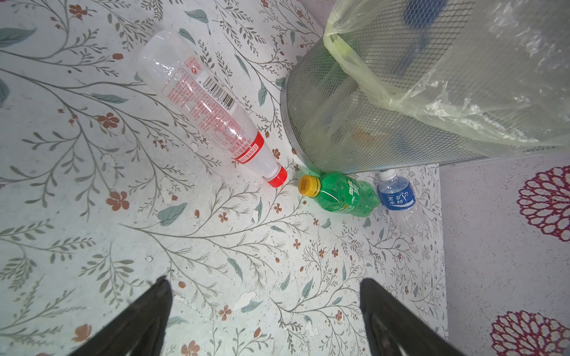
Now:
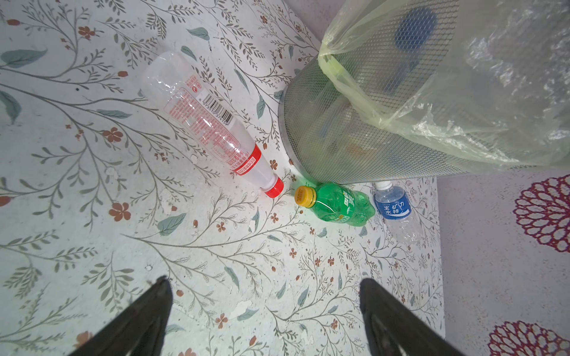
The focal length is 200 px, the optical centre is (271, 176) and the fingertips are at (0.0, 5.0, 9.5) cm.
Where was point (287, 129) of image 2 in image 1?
[290, 117]
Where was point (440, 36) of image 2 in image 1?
[458, 6]
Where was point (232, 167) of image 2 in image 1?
[234, 154]
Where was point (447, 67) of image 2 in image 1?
[466, 38]
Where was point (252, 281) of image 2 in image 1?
[256, 272]
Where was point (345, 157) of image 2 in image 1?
[350, 144]
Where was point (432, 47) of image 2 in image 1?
[449, 19]
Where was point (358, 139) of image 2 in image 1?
[365, 124]
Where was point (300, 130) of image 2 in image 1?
[303, 117]
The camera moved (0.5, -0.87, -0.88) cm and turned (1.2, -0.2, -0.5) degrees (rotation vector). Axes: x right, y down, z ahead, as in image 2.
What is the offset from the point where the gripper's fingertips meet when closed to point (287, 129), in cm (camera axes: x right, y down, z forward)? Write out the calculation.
Match in image 1: (290, 117)
Lens distortion: small
Without the rotation = (290, 117) rotated by (-1.2, 0.2, 0.5) degrees = (291, 122)
Shift in y = 122 - 129 = -7 px, too small to triangulate
Estimated depth ≈ 32.5 cm
Right of the camera ≈ 2.6 cm
Down from the camera ≈ -7.1 cm
From the fingertips = (right, down, depth) - fingertips = (2.6, -7.1, 32.5) - (0.0, 5.0, 9.5) = (2.6, -12.1, 23.0) cm
Would the fingertips close on that exact spot? no
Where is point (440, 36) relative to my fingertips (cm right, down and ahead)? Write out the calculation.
Match in image 1: (458, 6)
Lens distortion: small, but non-square pixels can throw off triangulation
Estimated depth ≈ 14.5 cm
Right of the camera ≈ 12.4 cm
Down from the camera ≈ -9.6 cm
From the fingertips = (right, down, depth) - fingertips = (12.4, -9.6, 14.5) - (0.0, 5.0, 9.5) = (12.4, -14.6, 5.0) cm
Would the fingertips close on that exact spot? no
